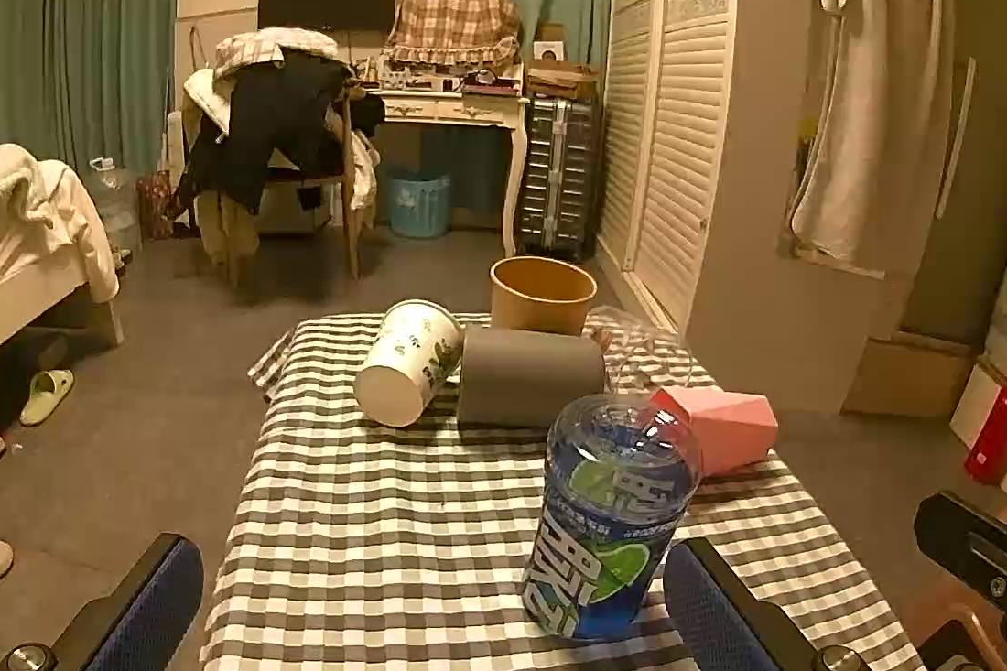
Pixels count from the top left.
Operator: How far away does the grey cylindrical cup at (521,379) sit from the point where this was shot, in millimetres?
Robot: The grey cylindrical cup at (521,379) appears at a camera distance of 381 mm.
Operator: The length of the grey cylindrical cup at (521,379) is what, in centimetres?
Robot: Along its longest axis, the grey cylindrical cup at (521,379) measures 10.1 cm.
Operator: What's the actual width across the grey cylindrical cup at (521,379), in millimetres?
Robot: To grasp the grey cylindrical cup at (521,379), the gripper must open about 67 mm.
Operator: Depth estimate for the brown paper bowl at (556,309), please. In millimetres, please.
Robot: The distance between the lens and the brown paper bowl at (556,309) is 415 mm.
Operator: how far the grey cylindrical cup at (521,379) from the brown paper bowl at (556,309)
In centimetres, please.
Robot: The grey cylindrical cup at (521,379) and the brown paper bowl at (556,309) are 7.0 cm apart.
